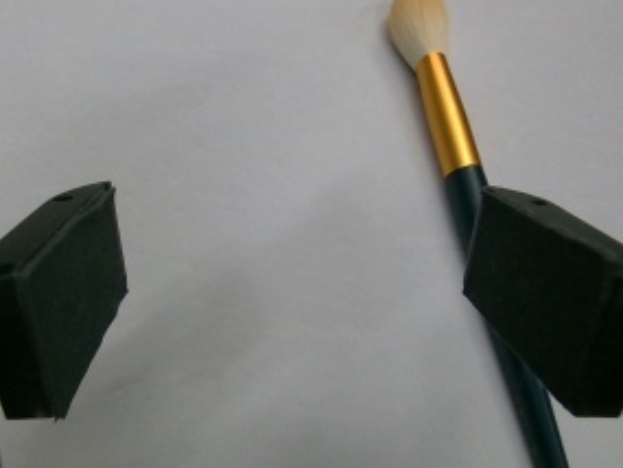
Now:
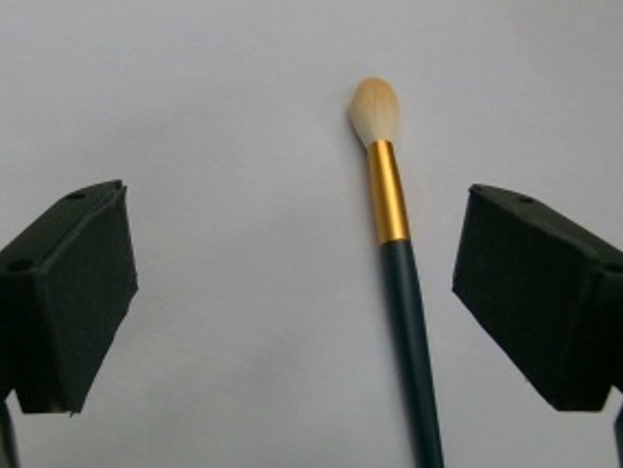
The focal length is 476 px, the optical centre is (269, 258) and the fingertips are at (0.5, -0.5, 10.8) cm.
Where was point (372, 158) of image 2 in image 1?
[423, 75]
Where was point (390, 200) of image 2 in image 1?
[450, 121]
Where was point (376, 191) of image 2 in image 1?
[432, 113]
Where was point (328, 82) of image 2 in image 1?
out of view
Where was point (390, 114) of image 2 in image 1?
[439, 22]
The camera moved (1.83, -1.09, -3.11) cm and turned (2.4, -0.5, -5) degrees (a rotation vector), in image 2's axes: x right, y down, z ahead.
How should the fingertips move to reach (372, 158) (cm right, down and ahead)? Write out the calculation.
In image 1: (423, 75)
Lens distortion: small
Corrected for the turn = (423, 75) rotated by (-2.4, 0.5, 5) degrees = (440, 111)
Disparity in x = 440 - 372 = 68 px
Pixels from centre = 440 - 269 = 171 px
Depth = (focal length * move right - pixels from centre * move ahead) / disparity = (476 * 1.83 - 171 * (-3.11)) / 68 = (871.08 - (-531.81)) / 68 = 1402.89 / 68 = 20.6 cm
Right of the camera = (x - centre x) * depth / focal length = (372 - 269) * 20.6 / 476 = 4.5 cm
Down from the camera = (y - centre y) * depth / focal length = (158 - 258) * 20.6 / 476 = -4.3 cm
Offset = (right, down, depth) - fingertips = (4.5, -4.3, 20.6) - (0.5, -0.5, 10.8) = (4.0, -3.8, 9.8) cm
Between the fingers? no
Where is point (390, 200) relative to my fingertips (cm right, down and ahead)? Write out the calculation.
In image 1: (450, 121)
Lens distortion: small
Corrected for the turn = (450, 121) rotated by (-2.4, 0.5, 5) degrees = (463, 158)
Disparity in x = 463 - 390 = 73 px
Pixels from centre = 463 - 269 = 194 px
Depth = (focal length * move right - pixels from centre * move ahead) / disparity = (476 * 1.83 - 194 * (-3.11)) / 73 = (871.08 - (-603.34)) / 73 = 1474.42 / 73 = 20.2 cm
Right of the camera = (x - centre x) * depth / focal length = (390 - 269) * 20.2 / 476 = 5.1 cm
Down from the camera = (y - centre y) * depth / focal length = (200 - 258) * 20.2 / 476 = -2.5 cm
Offset = (right, down, depth) - fingertips = (5.1, -2.5, 20.2) - (0.5, -0.5, 10.8) = (4.6, -2.0, 9.4) cm
Between the fingers? no
